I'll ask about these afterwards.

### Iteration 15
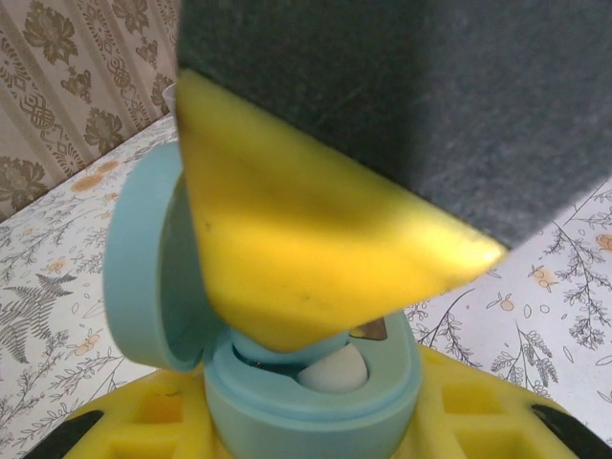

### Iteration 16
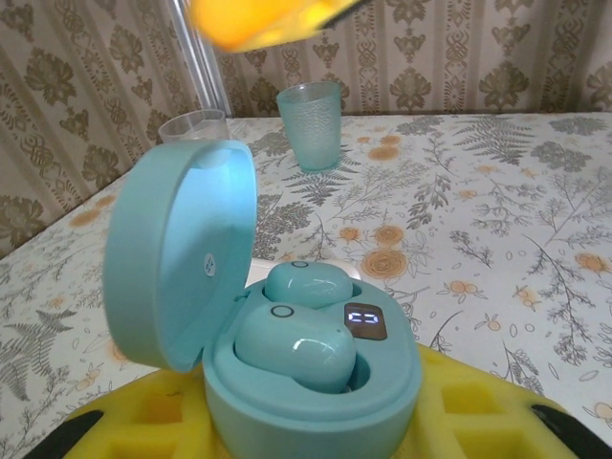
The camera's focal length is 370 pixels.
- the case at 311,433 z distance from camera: 51 mm
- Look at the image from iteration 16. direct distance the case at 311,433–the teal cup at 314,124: 421 mm
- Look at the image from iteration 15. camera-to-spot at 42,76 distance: 473 mm
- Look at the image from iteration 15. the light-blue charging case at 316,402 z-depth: 53 mm
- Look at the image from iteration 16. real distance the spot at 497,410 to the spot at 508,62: 616 mm
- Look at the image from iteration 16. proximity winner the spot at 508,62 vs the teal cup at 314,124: the teal cup at 314,124
